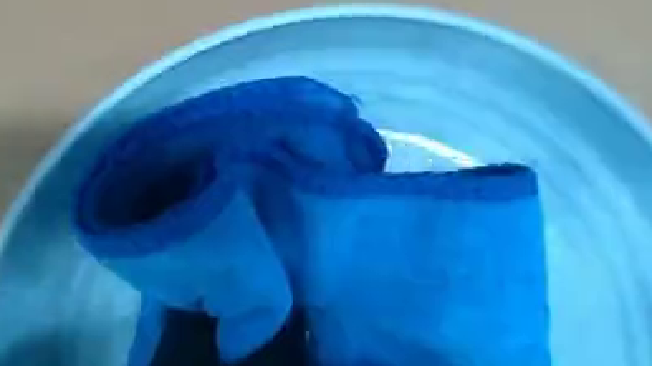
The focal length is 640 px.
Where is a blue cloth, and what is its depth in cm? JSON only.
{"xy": [245, 202], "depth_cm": 13.1}
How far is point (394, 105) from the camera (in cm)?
17.3
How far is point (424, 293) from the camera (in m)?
0.13
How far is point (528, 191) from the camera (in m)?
0.13
